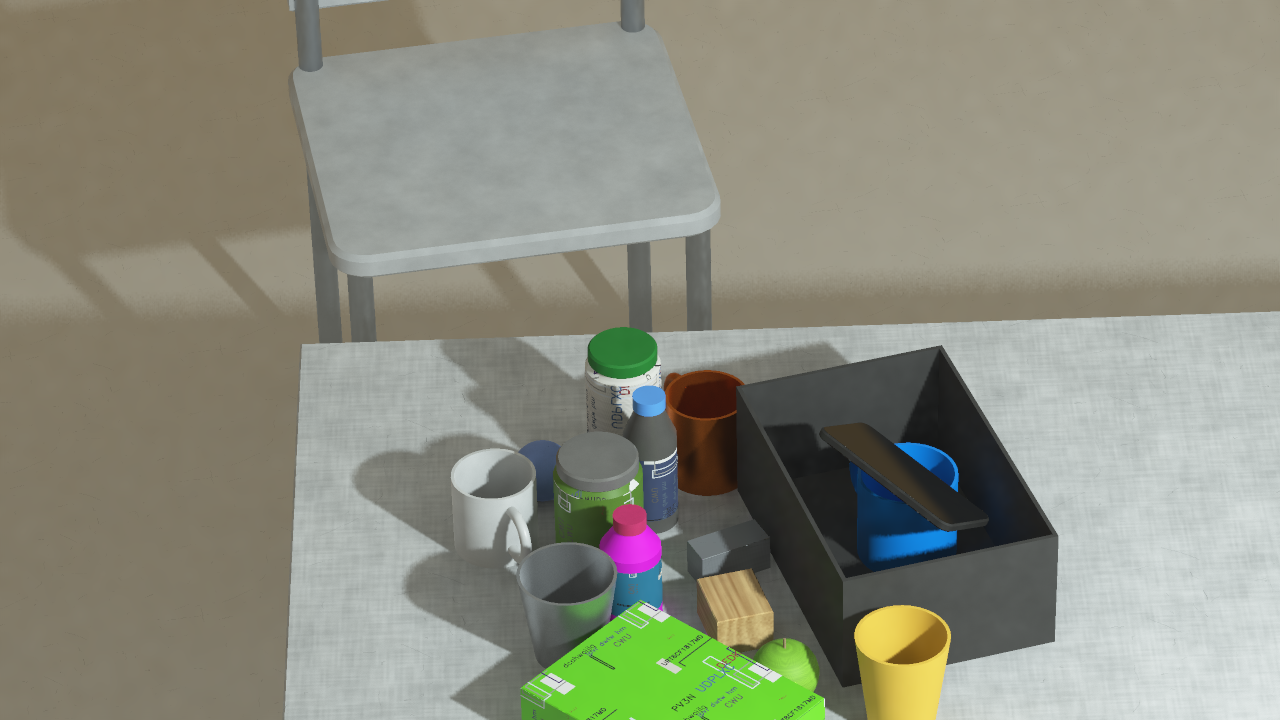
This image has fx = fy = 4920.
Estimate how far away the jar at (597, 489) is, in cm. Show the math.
Actual size ≈ 9.9 cm
Edges: (596, 432), (599, 541)
Apparent size = sqrt((599 - 596)^2 + (541 - 432)^2) = 109 px
Distance = focal length * actual size / apparent size = 4920 * 9.9 / 109 = 446.9 cm
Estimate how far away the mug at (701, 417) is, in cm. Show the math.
Actual size ≈ 11.6 cm
Edges: (695, 494), (705, 370)
Apparent size = sqrt((705 - 695)^2 + (494 - 370)^2) = 124 px
Distance = focal length * actual size / apparent size = 4920 * 11.6 / 124 = 460.3 cm
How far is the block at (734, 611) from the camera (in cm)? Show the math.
Actual size ≈ 7.4 cm
Edges: (727, 573), (742, 651)
Apparent size = sqrt((742 - 727)^2 + (651 - 573)^2) = 79 px
Distance = focal length * actual size / apparent size = 4920 * 7.4 / 79 = 460.9 cm
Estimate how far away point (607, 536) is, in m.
4.380
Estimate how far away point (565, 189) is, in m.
5.484
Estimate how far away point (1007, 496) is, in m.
4.427
